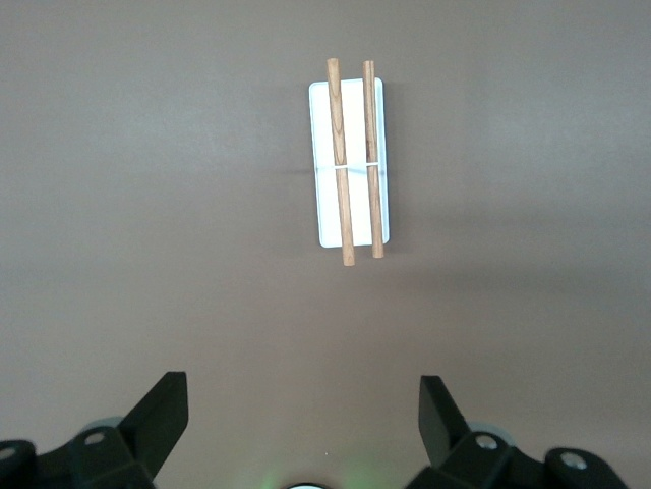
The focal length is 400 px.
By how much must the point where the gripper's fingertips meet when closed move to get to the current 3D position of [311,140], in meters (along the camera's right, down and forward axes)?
(-0.015, -0.223, 0.420)

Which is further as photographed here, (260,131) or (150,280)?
(150,280)

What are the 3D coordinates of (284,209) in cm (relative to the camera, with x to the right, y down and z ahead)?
(-6.8, -6.0, 60.4)

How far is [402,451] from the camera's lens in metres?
0.68

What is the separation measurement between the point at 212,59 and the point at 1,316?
1.773 ft

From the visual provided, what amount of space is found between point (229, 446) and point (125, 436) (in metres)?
0.65

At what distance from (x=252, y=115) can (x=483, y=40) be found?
13.63 inches

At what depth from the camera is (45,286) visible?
63.5 centimetres

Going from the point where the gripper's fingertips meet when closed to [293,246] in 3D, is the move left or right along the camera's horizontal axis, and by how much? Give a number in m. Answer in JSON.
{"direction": "left", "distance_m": 0.044}

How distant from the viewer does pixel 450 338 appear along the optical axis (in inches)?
25.17

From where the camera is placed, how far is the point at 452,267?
2.022 feet

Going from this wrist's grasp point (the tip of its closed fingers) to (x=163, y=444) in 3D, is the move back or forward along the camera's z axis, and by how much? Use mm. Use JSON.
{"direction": "back", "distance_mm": 34}

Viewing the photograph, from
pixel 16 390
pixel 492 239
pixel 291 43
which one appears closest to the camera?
pixel 291 43

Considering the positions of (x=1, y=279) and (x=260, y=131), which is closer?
(x=260, y=131)

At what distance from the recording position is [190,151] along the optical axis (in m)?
0.59

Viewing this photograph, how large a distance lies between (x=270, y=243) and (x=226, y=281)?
9.4 centimetres

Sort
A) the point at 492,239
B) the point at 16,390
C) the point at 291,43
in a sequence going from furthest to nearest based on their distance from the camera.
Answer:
the point at 16,390
the point at 492,239
the point at 291,43

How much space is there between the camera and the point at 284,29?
0.56 meters

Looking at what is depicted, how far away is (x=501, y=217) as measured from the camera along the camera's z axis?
60.0 centimetres

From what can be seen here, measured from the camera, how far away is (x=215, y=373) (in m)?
0.66

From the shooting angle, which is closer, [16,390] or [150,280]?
[150,280]

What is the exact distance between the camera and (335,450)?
68.4 cm

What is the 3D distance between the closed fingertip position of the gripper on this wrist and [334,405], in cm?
54.3

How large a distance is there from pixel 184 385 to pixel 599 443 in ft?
2.57

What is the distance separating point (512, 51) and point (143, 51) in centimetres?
52.7

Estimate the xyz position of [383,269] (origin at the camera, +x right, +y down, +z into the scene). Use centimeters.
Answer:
(8.7, 3.2, 62.0)

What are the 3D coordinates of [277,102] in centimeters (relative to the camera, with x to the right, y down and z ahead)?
(-7.5, -21.4, 57.4)
